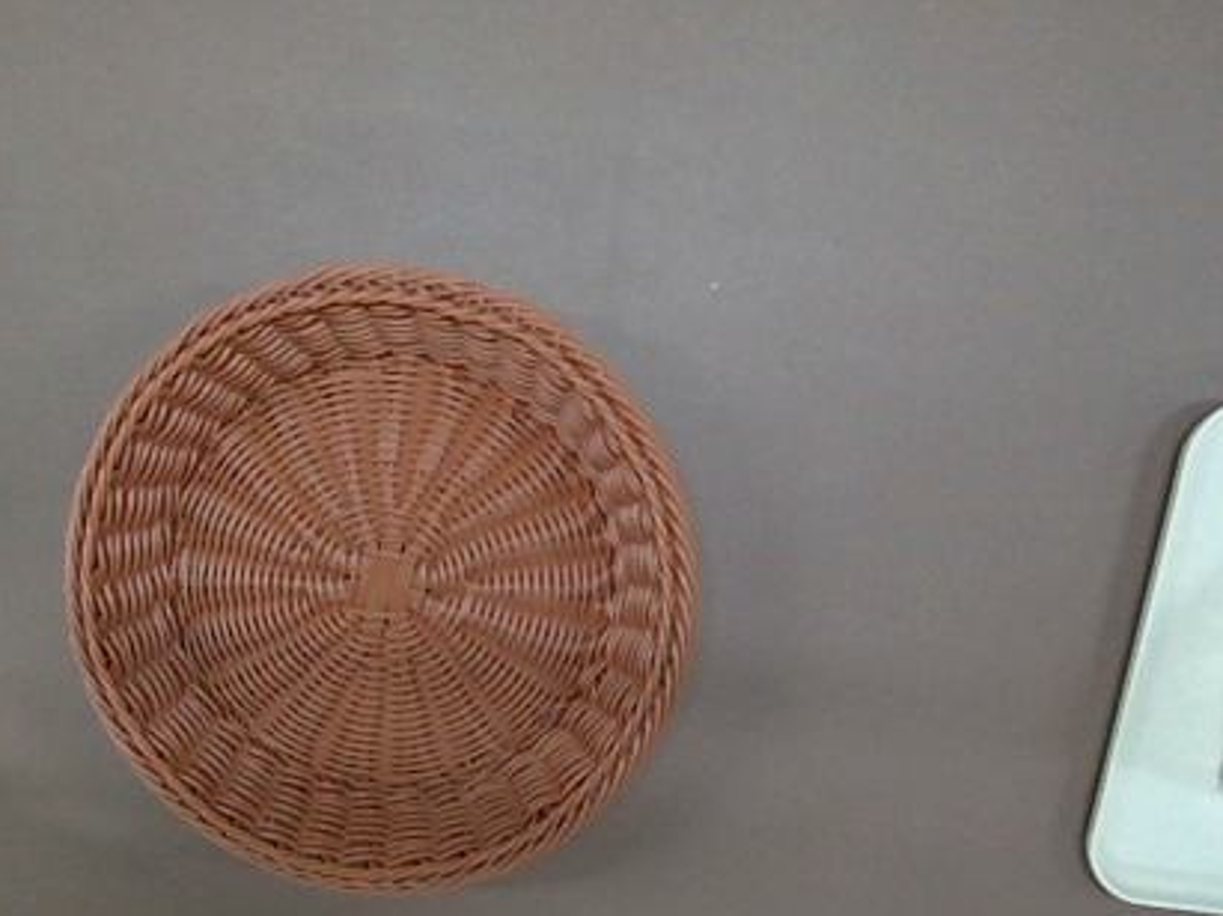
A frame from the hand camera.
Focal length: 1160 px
The basket located at (382,569) would fall on which page of a book spread, right or left, if the image is printed as-is?
Answer: left
Suppose you stand behind the camera facing the same way. Which shoulder, left or right, is the basket located at (382,569) closer to?
Answer: left
